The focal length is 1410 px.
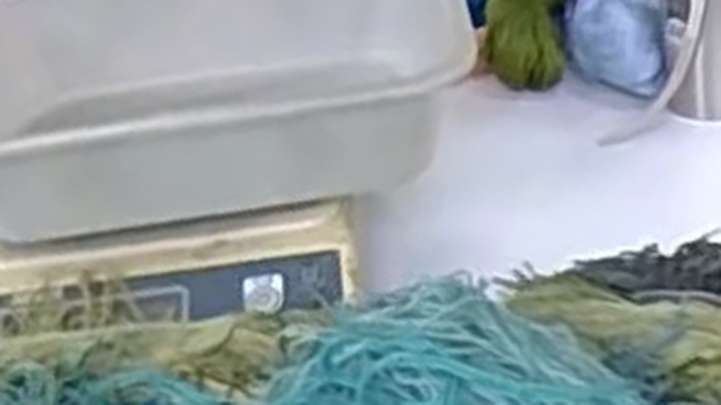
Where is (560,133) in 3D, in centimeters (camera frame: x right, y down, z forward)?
(12.3, -4.2, 86.3)

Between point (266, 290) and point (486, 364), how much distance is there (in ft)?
0.65

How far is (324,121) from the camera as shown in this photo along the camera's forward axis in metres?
0.67

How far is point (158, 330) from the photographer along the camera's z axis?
0.65 meters

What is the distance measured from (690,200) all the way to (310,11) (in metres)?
0.24

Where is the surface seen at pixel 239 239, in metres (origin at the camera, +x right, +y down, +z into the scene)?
(-0.060, 0.018, 0.703)

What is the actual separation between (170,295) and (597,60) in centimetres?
34.7

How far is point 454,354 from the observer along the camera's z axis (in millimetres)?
510

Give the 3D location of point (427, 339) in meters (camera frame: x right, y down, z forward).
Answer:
(0.025, 0.051, 0.516)

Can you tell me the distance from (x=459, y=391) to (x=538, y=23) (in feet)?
1.46

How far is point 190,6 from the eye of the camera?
31.31 inches

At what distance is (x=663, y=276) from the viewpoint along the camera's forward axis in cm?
68.3

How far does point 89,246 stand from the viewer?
2.307 feet

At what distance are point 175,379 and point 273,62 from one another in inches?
11.05

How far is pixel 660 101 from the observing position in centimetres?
85.9

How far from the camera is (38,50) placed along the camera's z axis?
2.538 feet

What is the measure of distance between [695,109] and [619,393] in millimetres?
402

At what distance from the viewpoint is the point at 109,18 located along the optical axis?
0.79 meters
